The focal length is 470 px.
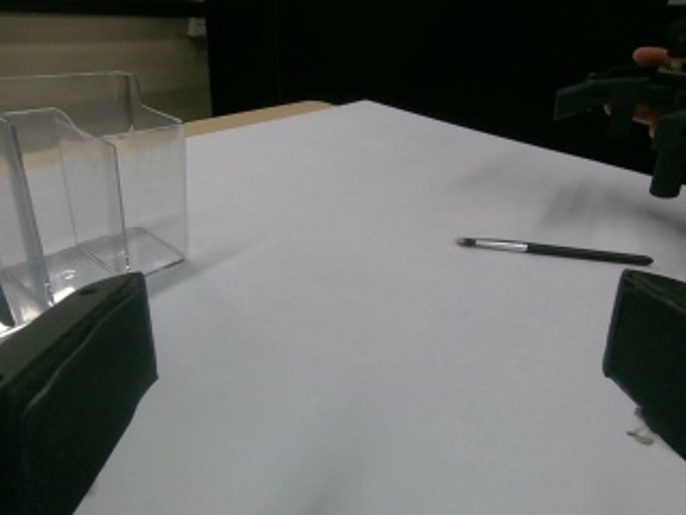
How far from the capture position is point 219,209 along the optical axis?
355 millimetres

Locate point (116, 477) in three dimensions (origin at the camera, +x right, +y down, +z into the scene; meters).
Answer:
(-0.081, 0.079, 0.164)

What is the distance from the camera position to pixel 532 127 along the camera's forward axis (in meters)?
1.179

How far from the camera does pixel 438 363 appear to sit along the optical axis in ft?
0.783

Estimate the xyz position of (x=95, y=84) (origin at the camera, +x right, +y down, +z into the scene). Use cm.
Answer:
(-13.8, -9.6, 25.4)

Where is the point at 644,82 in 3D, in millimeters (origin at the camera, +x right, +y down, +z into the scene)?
(253, -147, 394)

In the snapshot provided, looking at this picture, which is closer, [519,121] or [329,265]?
[329,265]

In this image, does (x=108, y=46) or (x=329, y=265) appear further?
(x=108, y=46)

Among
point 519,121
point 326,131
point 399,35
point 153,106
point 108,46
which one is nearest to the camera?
point 326,131

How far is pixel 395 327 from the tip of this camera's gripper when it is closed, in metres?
0.152

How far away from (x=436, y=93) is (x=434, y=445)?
4.109 ft

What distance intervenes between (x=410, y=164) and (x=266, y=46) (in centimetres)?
119.7

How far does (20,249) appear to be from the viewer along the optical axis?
0.200 meters

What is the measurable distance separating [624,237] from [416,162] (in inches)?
8.42

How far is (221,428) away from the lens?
188 mm

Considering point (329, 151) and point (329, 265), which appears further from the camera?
point (329, 151)

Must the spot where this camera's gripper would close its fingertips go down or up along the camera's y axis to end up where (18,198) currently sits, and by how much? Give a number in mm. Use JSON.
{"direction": "up", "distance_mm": 32}

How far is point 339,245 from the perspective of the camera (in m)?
0.332

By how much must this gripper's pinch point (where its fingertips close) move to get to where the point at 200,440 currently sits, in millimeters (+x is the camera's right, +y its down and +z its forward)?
(-63, 65, 68)

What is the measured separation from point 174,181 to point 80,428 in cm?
21.0

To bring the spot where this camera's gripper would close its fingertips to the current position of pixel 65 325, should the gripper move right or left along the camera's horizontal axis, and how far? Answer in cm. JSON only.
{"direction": "left", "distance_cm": 4.8}

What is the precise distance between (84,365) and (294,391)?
6.00 inches

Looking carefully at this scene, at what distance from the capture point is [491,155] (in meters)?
0.567

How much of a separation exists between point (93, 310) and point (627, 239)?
0.438 m

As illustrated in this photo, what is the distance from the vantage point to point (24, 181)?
190mm

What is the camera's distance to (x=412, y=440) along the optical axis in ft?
0.643

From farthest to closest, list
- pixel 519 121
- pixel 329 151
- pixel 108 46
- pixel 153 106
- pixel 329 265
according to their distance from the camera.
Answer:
pixel 153 106 → pixel 108 46 → pixel 519 121 → pixel 329 151 → pixel 329 265
